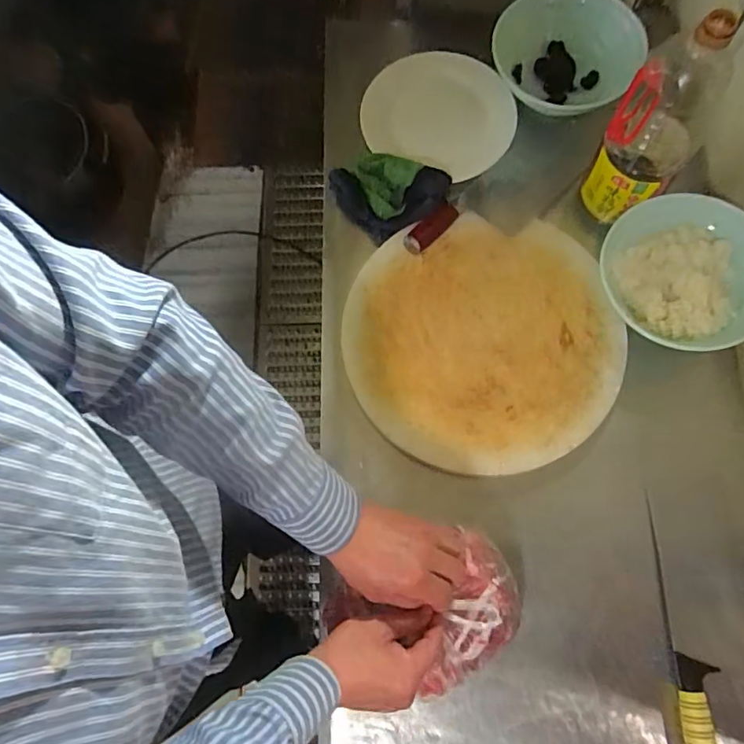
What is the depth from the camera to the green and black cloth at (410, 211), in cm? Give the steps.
Edges: (329, 189), (451, 185)
Physical size across the line of sight: about 18.7 cm
Size in pixels = sqrt((451 - 329)^2 + (189 - 185)^2) = 122 px
Focal length: about 510 px
Depth = focal length * physical size / size in pixels = 510 * 18.7 / 122 = 78.2 cm
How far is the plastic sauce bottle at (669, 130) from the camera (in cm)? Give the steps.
Edges: (704, 16), (612, 223)
Physical size across the line of sight: about 29.2 cm
Size in pixels = sqrt((704 - 612)^2 + (223 - 16)^2) = 227 px
Depth = focal length * physical size / size in pixels = 510 * 29.2 / 227 = 65.6 cm
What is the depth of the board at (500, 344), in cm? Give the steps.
Edges: (340, 346), (627, 346)
Physical size across the line of sight: about 40.1 cm
Size in pixels = 627 - 340 = 287 px
Depth = focal length * physical size / size in pixels = 510 * 40.1 / 287 = 71.3 cm
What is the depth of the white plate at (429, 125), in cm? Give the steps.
Edges: (358, 117), (518, 117)
Physical size across the line of sight: about 26.0 cm
Size in pixels = 518 - 358 = 160 px
Depth = focal length * physical size / size in pixels = 510 * 26.0 / 160 = 82.9 cm
